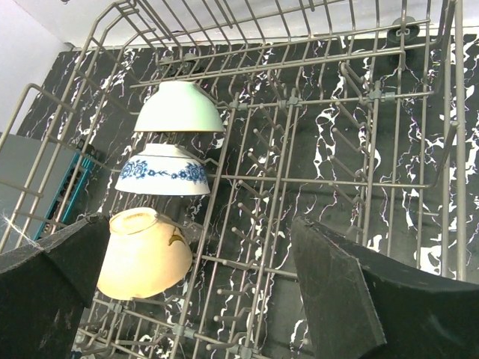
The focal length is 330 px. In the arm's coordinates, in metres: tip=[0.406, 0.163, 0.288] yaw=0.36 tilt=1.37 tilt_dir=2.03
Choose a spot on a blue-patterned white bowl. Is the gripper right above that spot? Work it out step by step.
Blue-patterned white bowl: at (162, 172)
Where the gripper would land: (313, 294)
Error right in the picture ≈ -0.122 m
Error up in the picture ≈ 0.123 m
Picture right, in the arm's axes = (cos(yaw), sin(yaw)) = (cos(0.36), sin(0.36)) = (0.936, 0.352)
Picture up, in the arm's axes = (-sin(yaw), cos(yaw)) = (-0.352, 0.936)
Move = error right × picture right + error up × picture up = -0.122 × (0.936, 0.352) + 0.123 × (-0.352, 0.936) = (-0.157, 0.072) m
Goal = tip + move = (0.406, 0.163) + (-0.157, 0.072) = (0.249, 0.235) m
Distance to move = √((-0.157)² + 0.072²) = 0.173 m
Lined up (within 0.02 m)? 0.173 ≥ 0.02, so no
